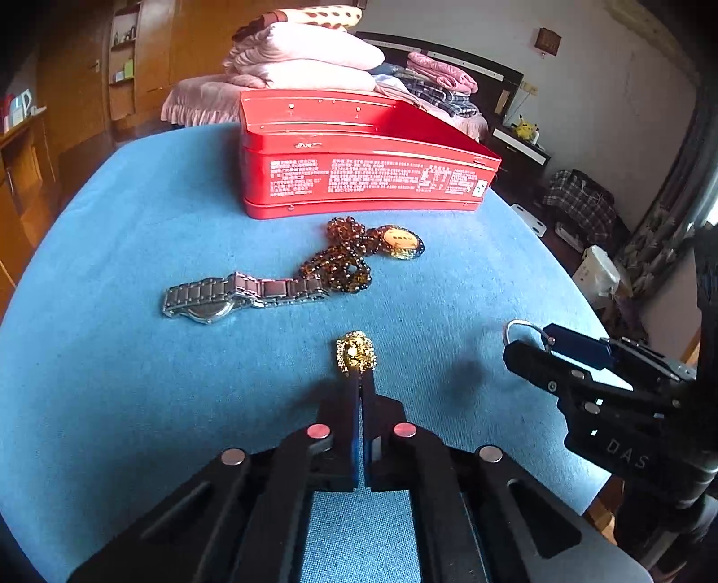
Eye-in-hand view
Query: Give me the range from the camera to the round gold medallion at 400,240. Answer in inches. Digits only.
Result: 7.6
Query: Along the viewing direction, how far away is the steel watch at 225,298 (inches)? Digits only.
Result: 5.3
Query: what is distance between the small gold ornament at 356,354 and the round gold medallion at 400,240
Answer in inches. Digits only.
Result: 3.8
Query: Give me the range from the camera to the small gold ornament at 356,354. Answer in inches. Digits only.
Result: 5.3
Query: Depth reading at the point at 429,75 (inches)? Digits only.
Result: 49.0
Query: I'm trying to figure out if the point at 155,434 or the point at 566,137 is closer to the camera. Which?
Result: point at 155,434
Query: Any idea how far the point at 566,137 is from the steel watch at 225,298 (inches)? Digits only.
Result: 103.3
